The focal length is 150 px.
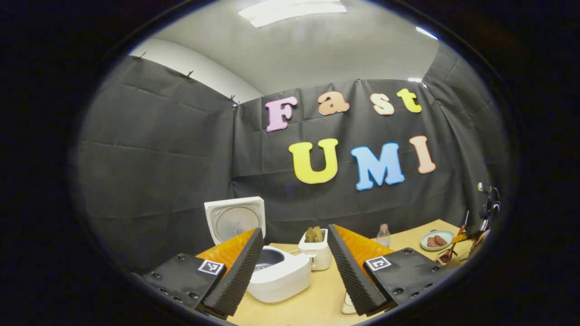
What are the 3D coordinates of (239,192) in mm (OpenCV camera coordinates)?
(-430, 260, 1111)

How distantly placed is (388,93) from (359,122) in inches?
17.96

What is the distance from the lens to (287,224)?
953mm

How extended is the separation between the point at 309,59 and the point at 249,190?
2.716 metres

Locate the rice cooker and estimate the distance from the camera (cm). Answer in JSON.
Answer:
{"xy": [278, 271], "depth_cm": 28.1}

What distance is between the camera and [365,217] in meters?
0.785

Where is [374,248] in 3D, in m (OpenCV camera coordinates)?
(0.066, 0.076, 0.082)

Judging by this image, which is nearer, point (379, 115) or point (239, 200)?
point (239, 200)

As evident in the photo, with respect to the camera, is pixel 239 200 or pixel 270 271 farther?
pixel 239 200

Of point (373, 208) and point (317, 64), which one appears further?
point (317, 64)

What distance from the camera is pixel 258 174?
1091mm

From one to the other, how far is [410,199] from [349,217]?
441mm

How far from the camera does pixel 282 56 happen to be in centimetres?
200.0

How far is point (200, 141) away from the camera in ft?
3.057

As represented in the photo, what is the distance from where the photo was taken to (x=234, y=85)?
2.378 m

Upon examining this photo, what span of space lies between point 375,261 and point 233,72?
355.8 cm

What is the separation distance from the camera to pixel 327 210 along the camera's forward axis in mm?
894

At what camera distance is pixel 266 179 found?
3.490ft
